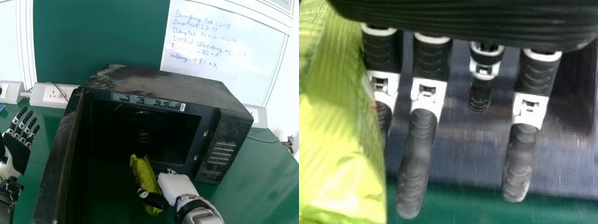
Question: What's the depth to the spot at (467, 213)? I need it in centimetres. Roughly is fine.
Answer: 22

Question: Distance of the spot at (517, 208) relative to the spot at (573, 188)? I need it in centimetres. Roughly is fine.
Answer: 4

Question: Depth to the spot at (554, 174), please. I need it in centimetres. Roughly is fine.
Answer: 23

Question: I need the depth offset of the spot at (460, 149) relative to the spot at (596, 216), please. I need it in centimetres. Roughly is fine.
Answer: 3

